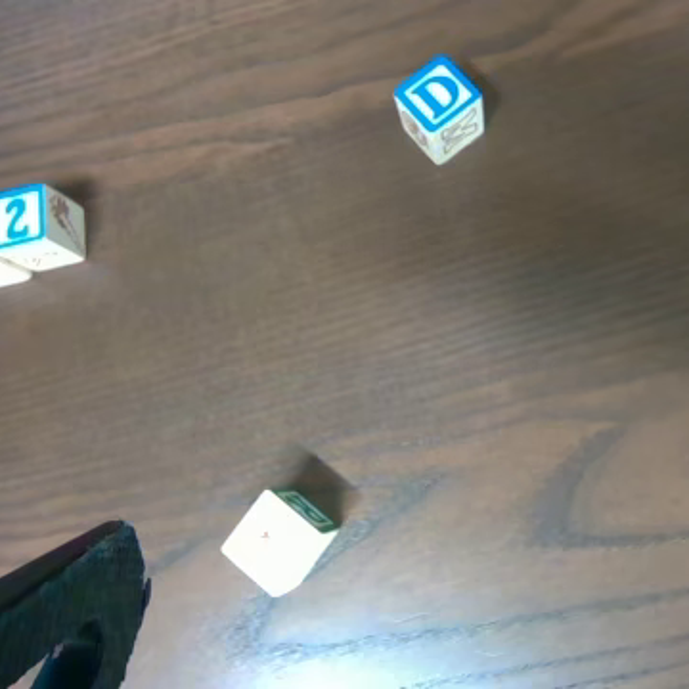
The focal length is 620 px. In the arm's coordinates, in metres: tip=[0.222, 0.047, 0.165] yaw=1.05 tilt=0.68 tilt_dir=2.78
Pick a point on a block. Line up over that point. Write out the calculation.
Block: pixel (437, 96)
Where the gripper would land: (487, 523)
Gap right in the image ≈ -0.019 m
Gap up in the image ≈ 0.183 m
Image right, in the arm's axes = (cos(yaw), sin(yaw)) = (cos(1.05), sin(1.05)) = (0.498, 0.867)
Image up, in the arm's axes = (-sin(yaw), cos(yaw)) = (-0.867, 0.498)
Move = gap right * image right + gap up * image up = -0.019 * (0.498, 0.867) + 0.183 * (-0.867, 0.498) = (-0.168, 0.075) m
Target = tip + move = (0.222, 0.047) + (-0.168, 0.075) = (0.054, 0.122) m
Distance to move = sqrt((-0.168)^2 + 0.075^2) = 0.184 m
Already lined up (within 0.02 m)? 0.184 >= 0.02, so no
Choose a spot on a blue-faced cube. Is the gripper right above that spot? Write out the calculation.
Blue-faced cube: pixel (39, 230)
Where the gripper would land: (487, 523)
Gap right in the image ≈ -0.202 m
Gap up in the image ≈ 0.127 m
Image right, in the arm's axes = (cos(yaw), sin(yaw)) = (cos(1.05), sin(1.05)) = (0.498, 0.867)
Image up, in the arm's axes = (-sin(yaw), cos(yaw)) = (-0.867, 0.498)
Move = gap right * image right + gap up * image up = -0.202 * (0.498, 0.867) + 0.127 * (-0.867, 0.498) = (-0.211, -0.112) m
Target = tip + move = (0.222, 0.047) + (-0.211, -0.112) = (0.011, -0.065) m
Distance to move = sqrt((-0.211)^2 + (-0.112)^2) = 0.239 m
Lined up (within 0.02 m)? 0.239 >= 0.02, so no
